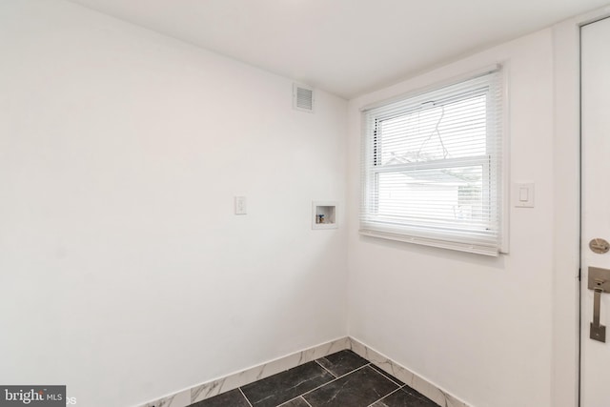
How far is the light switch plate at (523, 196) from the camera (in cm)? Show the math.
Edges: (524, 182), (524, 207)
Physical size ≈ 13.7 cm
Apparent size = 207 - 182 = 25 px
Focal length ≈ 280 px
Depth = focal length × physical size / apparent size = 280 × 13.7 / 25 = 153.4 cm
